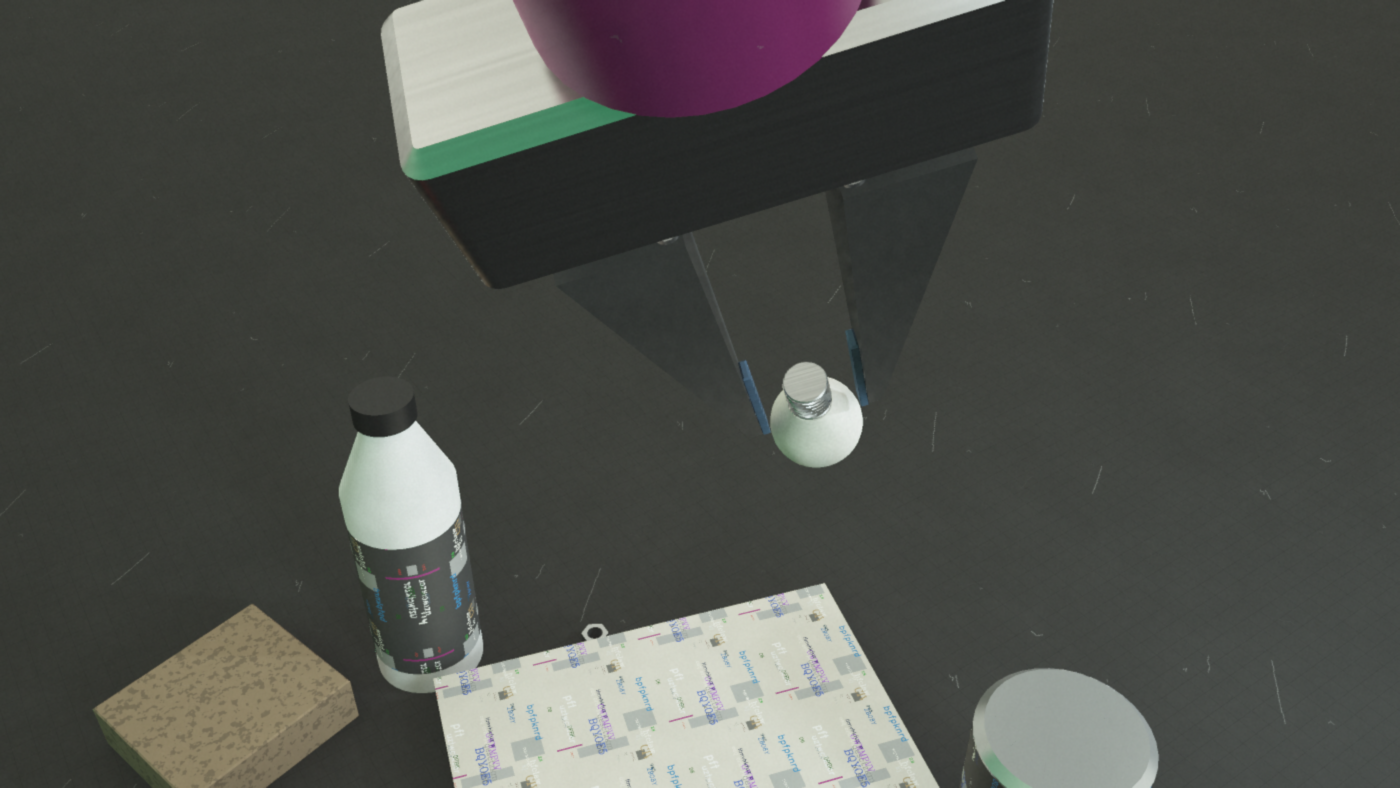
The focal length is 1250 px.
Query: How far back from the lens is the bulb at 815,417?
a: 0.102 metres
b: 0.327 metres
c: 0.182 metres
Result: b: 0.327 metres
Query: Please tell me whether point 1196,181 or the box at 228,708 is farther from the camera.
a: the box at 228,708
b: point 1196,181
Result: b: point 1196,181
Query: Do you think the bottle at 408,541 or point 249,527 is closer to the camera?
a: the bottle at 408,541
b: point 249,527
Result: a: the bottle at 408,541
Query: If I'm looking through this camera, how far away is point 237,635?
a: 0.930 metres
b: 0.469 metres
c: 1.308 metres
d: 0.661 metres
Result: d: 0.661 metres
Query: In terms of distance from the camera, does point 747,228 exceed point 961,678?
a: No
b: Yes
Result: b: Yes
